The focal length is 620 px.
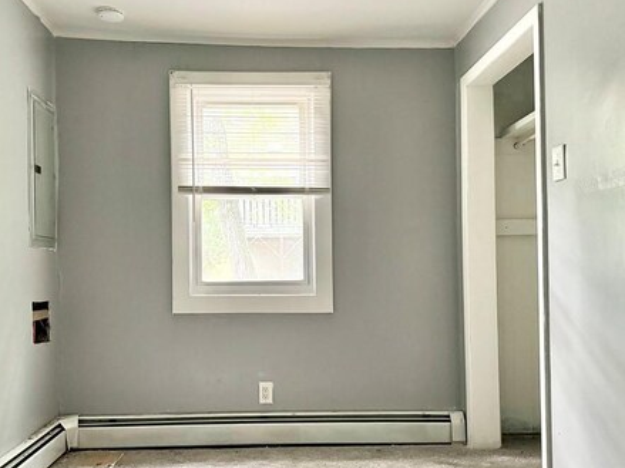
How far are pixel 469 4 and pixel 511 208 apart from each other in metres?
1.18

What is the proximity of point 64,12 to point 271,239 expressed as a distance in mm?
1518

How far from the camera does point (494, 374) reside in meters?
3.25

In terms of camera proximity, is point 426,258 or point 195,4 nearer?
point 195,4

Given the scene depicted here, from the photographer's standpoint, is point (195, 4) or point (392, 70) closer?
point (195, 4)

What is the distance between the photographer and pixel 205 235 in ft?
10.9

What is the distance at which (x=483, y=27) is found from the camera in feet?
10.0

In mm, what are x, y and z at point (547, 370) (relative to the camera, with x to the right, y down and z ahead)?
(862, 505, 2331)

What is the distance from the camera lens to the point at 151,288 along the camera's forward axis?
10.6ft

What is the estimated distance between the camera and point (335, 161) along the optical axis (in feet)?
11.1

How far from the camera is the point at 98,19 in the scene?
3026 millimetres

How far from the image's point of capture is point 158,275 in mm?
3242

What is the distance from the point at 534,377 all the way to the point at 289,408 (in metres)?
1.41

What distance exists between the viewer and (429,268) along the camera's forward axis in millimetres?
3416

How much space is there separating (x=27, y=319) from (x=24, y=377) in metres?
0.26

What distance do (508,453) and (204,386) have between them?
62.4 inches

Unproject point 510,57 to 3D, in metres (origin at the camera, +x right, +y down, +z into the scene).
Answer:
(0.88, -0.79, 2.87)

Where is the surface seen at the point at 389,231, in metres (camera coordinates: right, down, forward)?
(0.41, -0.01, 3.40)

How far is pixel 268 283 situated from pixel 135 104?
3.91 ft

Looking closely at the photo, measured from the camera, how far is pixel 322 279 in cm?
333
